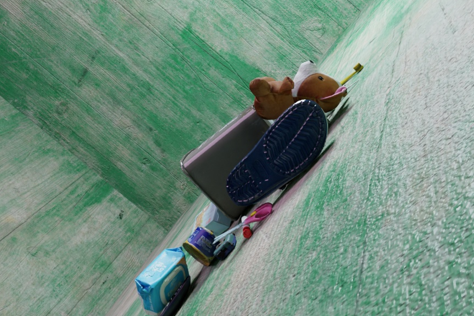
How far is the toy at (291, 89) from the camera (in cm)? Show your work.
Edges: (254, 109), (346, 88)
Physical span parallel to the image plane ≈ 20.0 cm
Apparent span = √((346 − 254)² + (109 − 88)²) = 94 px
Focal length ≈ 500 px
Distance from the camera = focal length × physical span / apparent span = 500 × 20.0 / 94 = 106.4 cm
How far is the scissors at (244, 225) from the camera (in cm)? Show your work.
Edges: (215, 244), (271, 203)
Physical span parallel to the image plane ≈ 12.9 cm
Apparent span = √((271 − 215)² + (244 − 203)²) = 69 px
Distance from the camera = focal length × physical span / apparent span = 500 × 12.9 / 69 = 93.5 cm
